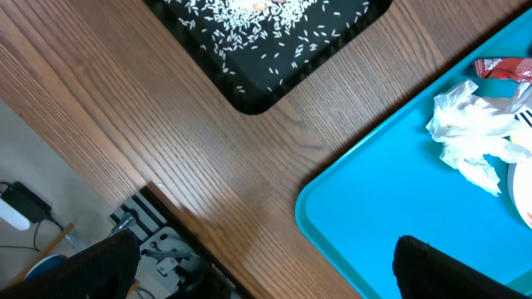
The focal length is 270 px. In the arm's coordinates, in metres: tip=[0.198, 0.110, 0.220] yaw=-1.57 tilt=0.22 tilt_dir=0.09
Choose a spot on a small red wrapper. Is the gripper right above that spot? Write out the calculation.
Small red wrapper: at (512, 69)
Going straight down, the gripper lands at: (270, 132)
Error right in the image: about 0.253 m
Error up in the image: about 0.074 m
Image right, in the arm's axes = (cos(yaw), sin(yaw)) = (cos(-1.57), sin(-1.57)) = (0.001, -1.000)
Image up, in the arm's axes = (-sin(yaw), cos(yaw)) = (1.000, 0.001)
Move = error right * image right + error up * image up = 0.253 * (0.001, -1.000) + 0.074 * (1.000, 0.001) = (0.074, -0.253) m
New position = tip + move = (0.198, 0.110) + (0.074, -0.253) = (0.272, -0.143) m
Length of the move = sqrt(0.074^2 + (-0.253)^2) = 0.264 m
Lined up (within 0.02 m)? 0.264 >= 0.02, so no
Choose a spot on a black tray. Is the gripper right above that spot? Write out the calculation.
Black tray: at (250, 84)
Going straight down, the gripper lands at: (270, 132)
Error right in the image: about -0.022 m
Error up in the image: about 0.055 m
Image right, in the arm's axes = (cos(yaw), sin(yaw)) = (cos(-1.57), sin(-1.57)) = (0.001, -1.000)
Image up, in the arm's axes = (-sin(yaw), cos(yaw)) = (1.000, 0.001)
Move = error right * image right + error up * image up = -0.022 * (0.001, -1.000) + 0.055 * (1.000, 0.001) = (0.055, 0.022) m
New position = tip + move = (0.198, 0.110) + (0.055, 0.022) = (0.253, 0.132) m
Length of the move = sqrt(0.055^2 + 0.022^2) = 0.059 m
Lined up (within 0.02 m)? 0.059 >= 0.02, so no
